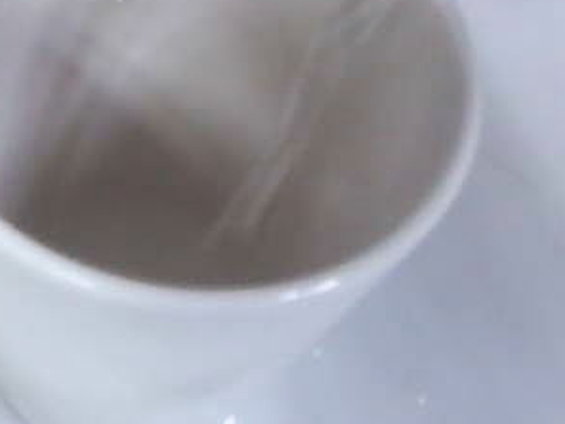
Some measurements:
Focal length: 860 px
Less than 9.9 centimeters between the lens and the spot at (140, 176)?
No.
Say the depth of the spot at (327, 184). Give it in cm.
Roughly 17 centimeters.
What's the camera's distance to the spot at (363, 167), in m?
Roughly 0.15 meters.
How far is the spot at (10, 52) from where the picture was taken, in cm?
Roughly 15 centimeters.
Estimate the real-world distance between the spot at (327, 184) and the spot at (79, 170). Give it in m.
Roughly 0.07 meters.
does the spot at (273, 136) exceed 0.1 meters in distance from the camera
Yes.
